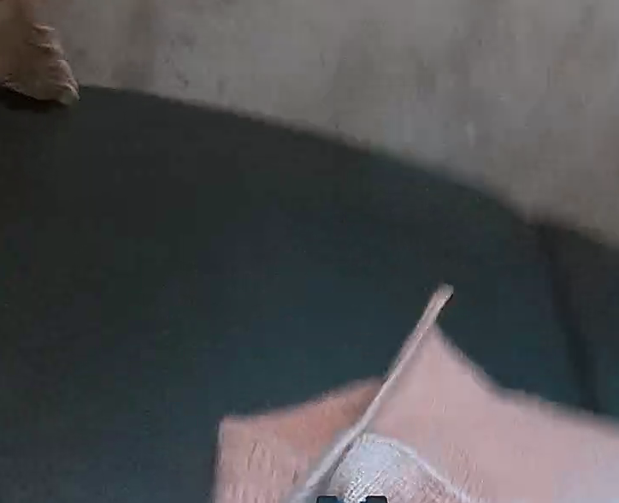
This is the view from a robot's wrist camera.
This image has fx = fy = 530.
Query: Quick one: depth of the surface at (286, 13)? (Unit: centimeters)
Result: 40.9 cm
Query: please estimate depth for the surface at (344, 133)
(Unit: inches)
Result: 18.6 in
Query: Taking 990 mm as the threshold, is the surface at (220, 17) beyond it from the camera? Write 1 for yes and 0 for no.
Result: 0
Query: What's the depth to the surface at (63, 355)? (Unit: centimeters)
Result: 22.6 cm
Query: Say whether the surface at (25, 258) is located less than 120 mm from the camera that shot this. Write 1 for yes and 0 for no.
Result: 0
